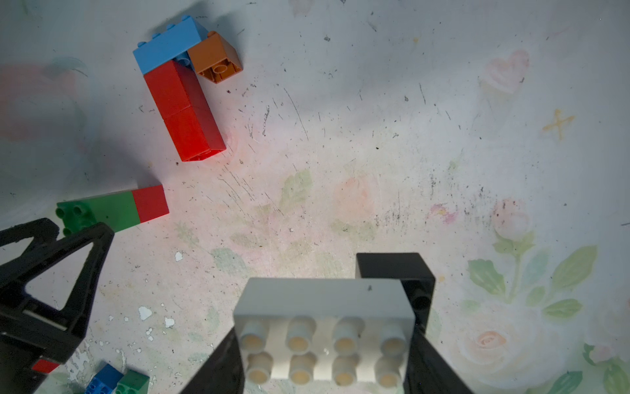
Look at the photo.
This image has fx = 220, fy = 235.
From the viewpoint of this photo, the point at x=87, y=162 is 262 millimetres away.
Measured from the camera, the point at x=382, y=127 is 221 millimetres away.
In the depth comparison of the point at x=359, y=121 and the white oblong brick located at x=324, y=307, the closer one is the white oblong brick located at x=324, y=307.
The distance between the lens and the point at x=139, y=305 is 297 millimetres.
